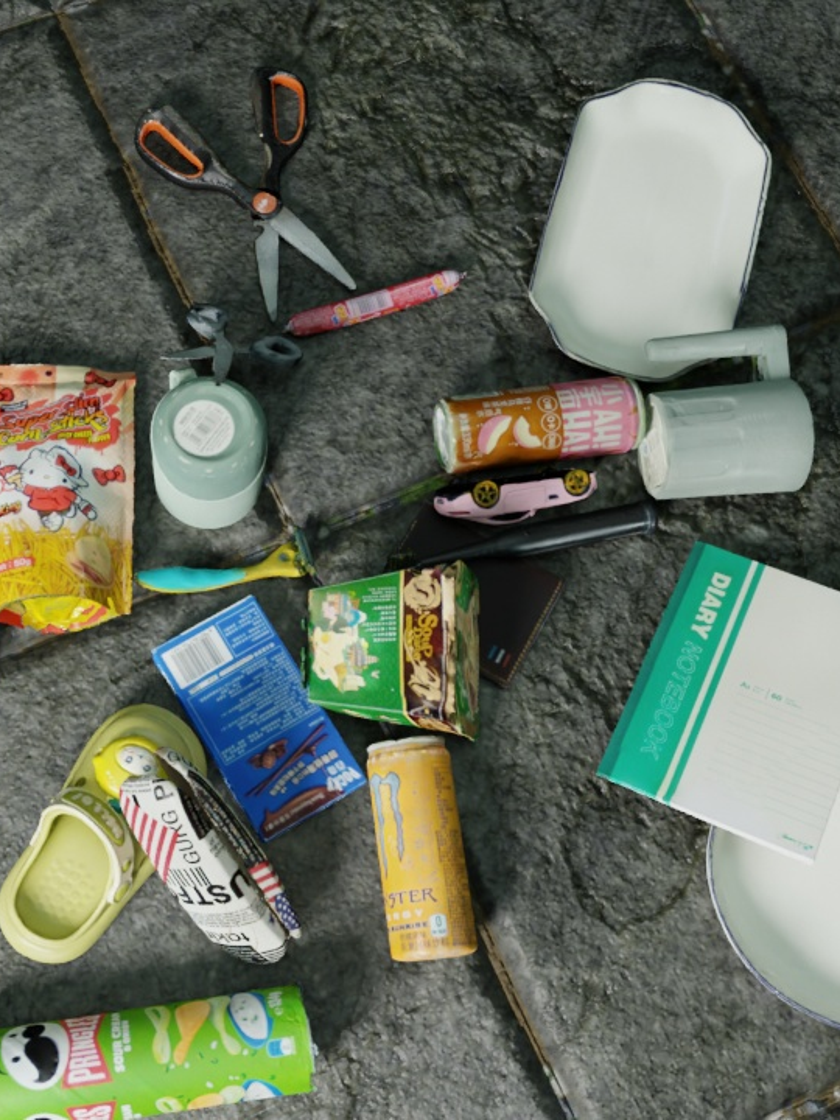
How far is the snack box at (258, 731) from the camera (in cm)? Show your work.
Edges: (200, 622), (316, 813)
Physical size across the line of sight ≈ 15.8 cm
Size in pixels = √((316 − 200)² + (813 − 622)²) = 223 px
Focal length ≈ 1430 px
Distance from the camera = focal length × physical size / size in pixels = 1430 × 15.8 / 223 = 101.3 cm
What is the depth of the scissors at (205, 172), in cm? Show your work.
Edges: (266, 69), (346, 288)
Physical size across the line of sight ≈ 18.5 cm
Size in pixels = √((346 − 266)² + (288 − 69)²) = 233 px
Distance from the camera = focal length × physical size / size in pixels = 1430 × 18.5 / 233 = 113.5 cm
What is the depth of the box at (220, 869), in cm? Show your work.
Edges: (130, 753), (279, 961)
Physical size across the line of sight ≈ 16.8 cm
Size in pixels = √((279 − 130)² + (961 − 753)²) = 256 px
Distance from the camera = focal length × physical size / size in pixels = 1430 × 16.8 / 256 = 93.8 cm
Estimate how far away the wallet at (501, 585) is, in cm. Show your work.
Edges: (400, 545), (538, 629)
Physical size across the line of sight ≈ 11.8 cm
Size in pixels = √((538 − 400)² + (629 − 545)²) = 162 px
Distance from the camera = focal length × physical size / size in pixels = 1430 × 11.8 / 162 = 104.2 cm
